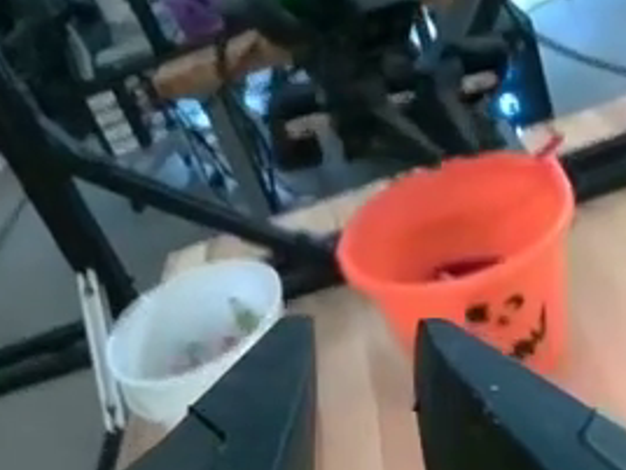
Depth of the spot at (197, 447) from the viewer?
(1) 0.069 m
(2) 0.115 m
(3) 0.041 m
1
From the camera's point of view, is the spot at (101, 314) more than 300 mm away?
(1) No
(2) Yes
2
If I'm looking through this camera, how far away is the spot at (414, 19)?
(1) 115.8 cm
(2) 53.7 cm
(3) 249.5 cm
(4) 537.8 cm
2
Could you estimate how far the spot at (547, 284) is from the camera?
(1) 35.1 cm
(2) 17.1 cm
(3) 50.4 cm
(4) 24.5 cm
3
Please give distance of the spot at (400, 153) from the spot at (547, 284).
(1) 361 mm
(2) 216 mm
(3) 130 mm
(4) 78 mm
3
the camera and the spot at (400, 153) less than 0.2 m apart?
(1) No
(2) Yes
1
